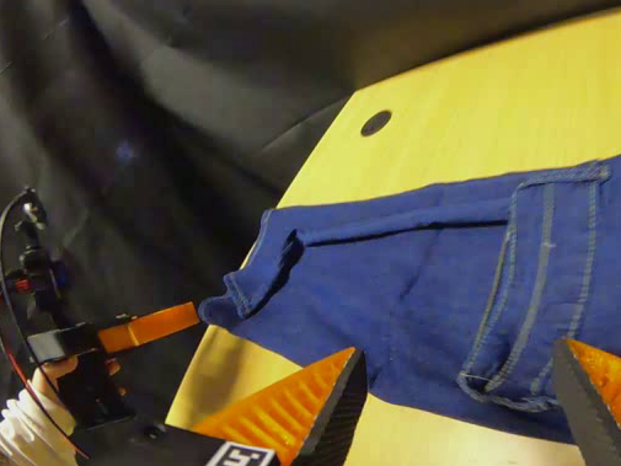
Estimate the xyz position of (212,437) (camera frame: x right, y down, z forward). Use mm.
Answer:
(-33, 62, 93)

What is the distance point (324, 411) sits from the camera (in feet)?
0.362

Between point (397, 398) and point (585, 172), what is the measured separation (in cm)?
19.4

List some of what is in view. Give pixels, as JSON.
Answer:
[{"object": "tabletop", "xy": [375, 123]}]

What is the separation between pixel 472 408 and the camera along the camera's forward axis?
176 mm

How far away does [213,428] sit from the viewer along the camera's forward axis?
10.3cm

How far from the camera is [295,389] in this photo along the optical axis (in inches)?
4.95

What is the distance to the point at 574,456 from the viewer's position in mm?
125

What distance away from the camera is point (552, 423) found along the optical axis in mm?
139

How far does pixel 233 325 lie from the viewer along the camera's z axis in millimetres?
407

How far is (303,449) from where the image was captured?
92 millimetres

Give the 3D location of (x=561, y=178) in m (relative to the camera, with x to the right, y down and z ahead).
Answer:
(0.148, -0.035, 0.198)

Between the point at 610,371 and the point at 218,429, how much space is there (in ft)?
0.413
